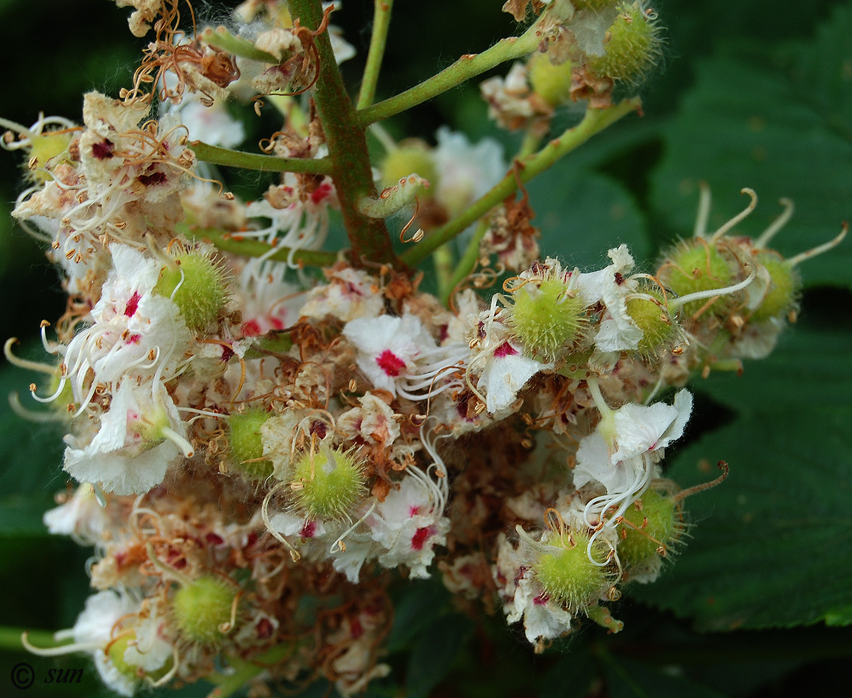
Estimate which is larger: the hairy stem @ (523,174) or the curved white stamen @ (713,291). the hairy stem
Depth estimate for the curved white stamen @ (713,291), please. 5.6 in
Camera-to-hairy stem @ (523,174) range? 6.3 in
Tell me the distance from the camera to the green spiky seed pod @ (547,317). 5.3 in
